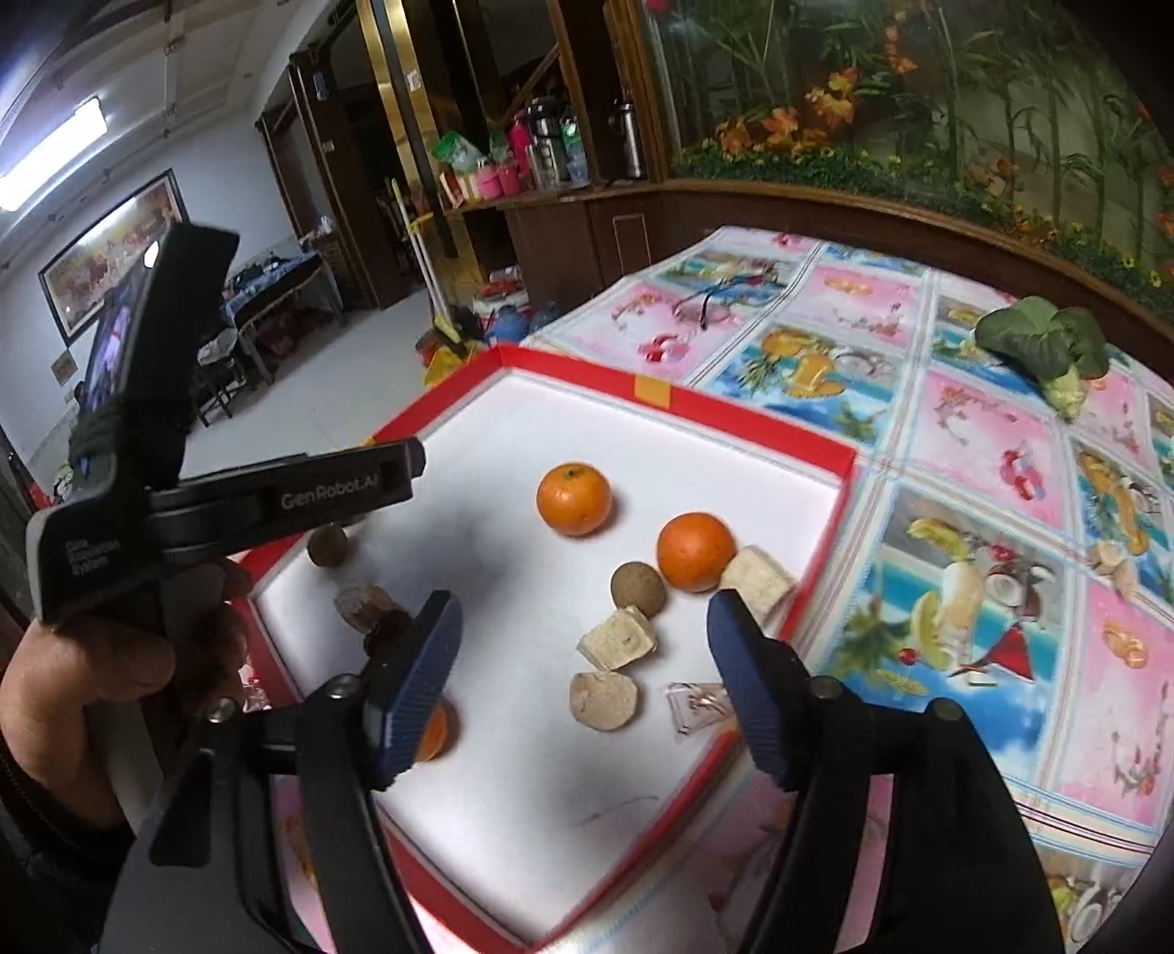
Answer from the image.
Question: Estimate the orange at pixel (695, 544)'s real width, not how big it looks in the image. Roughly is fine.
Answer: 0.03 meters

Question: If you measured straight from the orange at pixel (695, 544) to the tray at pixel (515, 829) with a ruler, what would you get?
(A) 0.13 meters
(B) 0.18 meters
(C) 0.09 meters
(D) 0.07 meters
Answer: (A) 0.13 meters

